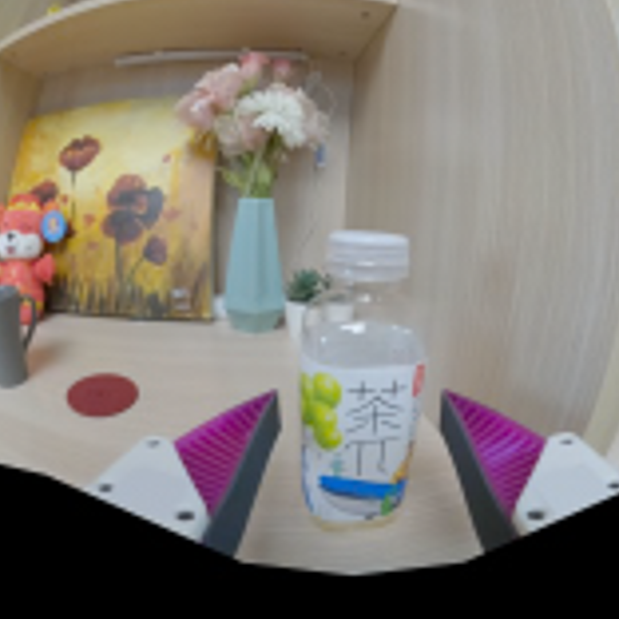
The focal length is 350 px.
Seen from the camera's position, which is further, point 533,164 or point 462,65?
point 462,65

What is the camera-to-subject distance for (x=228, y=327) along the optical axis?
1.838 ft

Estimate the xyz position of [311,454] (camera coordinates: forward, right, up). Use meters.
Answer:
(0.179, -0.001, -0.080)

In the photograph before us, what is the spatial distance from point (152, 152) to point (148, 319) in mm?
286

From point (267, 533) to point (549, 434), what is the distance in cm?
17.9

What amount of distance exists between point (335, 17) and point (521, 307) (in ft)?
1.607

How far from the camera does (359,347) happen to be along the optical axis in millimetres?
153

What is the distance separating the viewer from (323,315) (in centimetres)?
16.3

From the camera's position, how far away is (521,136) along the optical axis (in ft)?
0.541

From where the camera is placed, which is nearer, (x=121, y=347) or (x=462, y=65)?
(x=462, y=65)

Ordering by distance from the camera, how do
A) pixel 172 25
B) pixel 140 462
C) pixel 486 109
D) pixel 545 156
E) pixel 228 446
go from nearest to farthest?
pixel 140 462
pixel 228 446
pixel 545 156
pixel 486 109
pixel 172 25

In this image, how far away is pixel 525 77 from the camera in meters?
0.147

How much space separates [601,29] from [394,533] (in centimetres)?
31.1

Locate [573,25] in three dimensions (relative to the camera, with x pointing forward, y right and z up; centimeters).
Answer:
(9.2, 13.7, 14.7)

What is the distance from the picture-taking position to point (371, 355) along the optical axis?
152 mm

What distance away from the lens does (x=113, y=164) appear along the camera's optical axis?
51.2cm

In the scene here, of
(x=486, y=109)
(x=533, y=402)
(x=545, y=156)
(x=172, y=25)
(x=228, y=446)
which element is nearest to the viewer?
(x=228, y=446)

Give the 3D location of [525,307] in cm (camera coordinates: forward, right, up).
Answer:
(18.1, 12.9, -0.2)

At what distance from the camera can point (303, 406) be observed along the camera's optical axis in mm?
175

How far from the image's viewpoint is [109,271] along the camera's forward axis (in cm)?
52.8

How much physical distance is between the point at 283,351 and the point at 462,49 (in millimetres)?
415

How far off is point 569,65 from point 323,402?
22.0cm

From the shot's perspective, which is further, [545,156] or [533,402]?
[533,402]
